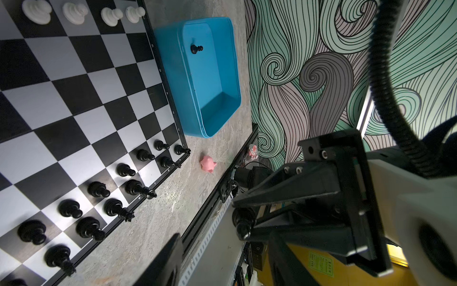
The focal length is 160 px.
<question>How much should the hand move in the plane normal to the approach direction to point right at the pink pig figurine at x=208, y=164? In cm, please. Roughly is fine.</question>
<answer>It's 4 centimeters left and 13 centimeters down.</answer>
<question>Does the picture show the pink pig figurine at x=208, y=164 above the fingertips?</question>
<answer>Yes.</answer>
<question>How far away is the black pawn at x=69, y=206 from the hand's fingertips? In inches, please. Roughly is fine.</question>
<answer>Around 7 inches to the black pawn at x=69, y=206.</answer>
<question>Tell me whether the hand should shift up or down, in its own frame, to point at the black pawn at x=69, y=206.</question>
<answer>Shift down.</answer>
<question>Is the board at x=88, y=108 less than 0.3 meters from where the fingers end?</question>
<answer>Yes</answer>
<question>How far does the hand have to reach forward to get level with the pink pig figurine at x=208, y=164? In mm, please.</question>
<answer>Around 276 millimeters to go.</answer>
